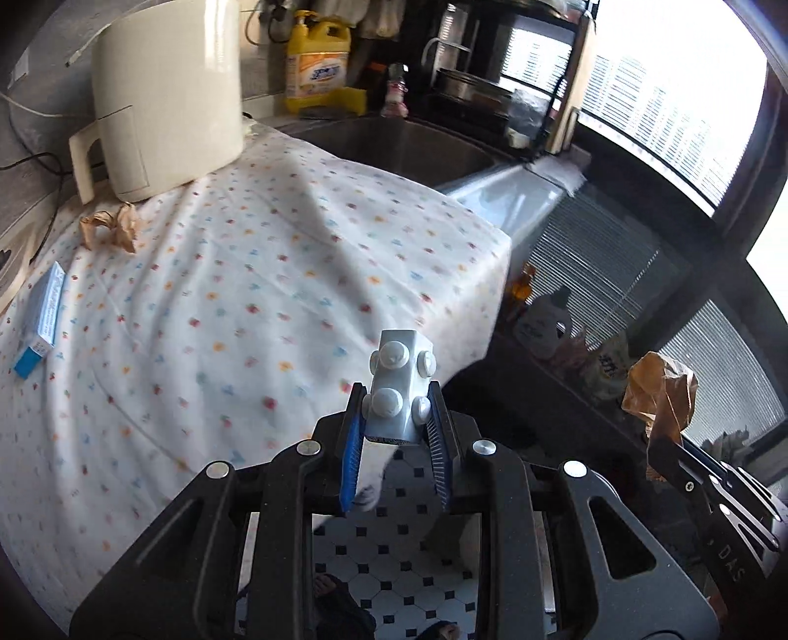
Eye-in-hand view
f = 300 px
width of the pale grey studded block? I'd say 0.8 inches.
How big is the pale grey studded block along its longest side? Looks like 1.6 inches.
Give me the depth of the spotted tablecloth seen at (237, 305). Depth: 7.6 inches.
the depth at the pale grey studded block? Roughly 4.0 inches.
